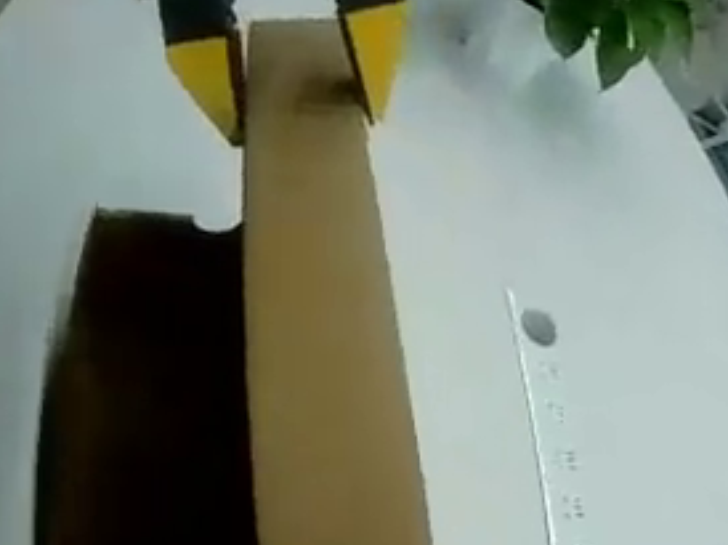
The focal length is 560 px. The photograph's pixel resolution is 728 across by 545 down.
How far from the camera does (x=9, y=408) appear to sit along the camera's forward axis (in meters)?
0.31

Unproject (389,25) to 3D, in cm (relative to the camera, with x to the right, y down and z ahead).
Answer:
(1.0, -9.1, 18.9)

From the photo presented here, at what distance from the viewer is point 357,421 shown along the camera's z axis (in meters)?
0.13

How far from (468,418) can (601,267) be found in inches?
11.55

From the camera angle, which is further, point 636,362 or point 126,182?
point 636,362

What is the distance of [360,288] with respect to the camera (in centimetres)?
15.9

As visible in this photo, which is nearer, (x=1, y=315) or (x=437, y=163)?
(x=1, y=315)

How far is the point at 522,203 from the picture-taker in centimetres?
62.0

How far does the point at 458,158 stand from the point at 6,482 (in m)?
0.54

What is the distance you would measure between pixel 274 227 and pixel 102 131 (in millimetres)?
394

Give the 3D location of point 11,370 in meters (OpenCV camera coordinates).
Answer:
(-0.242, 0.056, 0.327)

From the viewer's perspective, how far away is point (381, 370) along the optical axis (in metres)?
0.14

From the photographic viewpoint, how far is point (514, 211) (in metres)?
0.60

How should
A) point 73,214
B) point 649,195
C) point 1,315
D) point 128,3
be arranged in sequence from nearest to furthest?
point 1,315, point 73,214, point 128,3, point 649,195

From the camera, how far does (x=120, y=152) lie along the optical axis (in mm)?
467

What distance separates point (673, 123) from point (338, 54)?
3.438 ft

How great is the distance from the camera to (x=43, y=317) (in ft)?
1.17

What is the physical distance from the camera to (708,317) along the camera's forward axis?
0.66 metres

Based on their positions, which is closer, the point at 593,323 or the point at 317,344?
the point at 317,344

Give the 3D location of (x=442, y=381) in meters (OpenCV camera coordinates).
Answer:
(0.064, 0.087, 0.443)

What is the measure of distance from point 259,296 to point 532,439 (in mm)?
362

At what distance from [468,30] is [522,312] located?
0.46m

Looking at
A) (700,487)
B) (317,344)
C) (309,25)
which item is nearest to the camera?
(317,344)
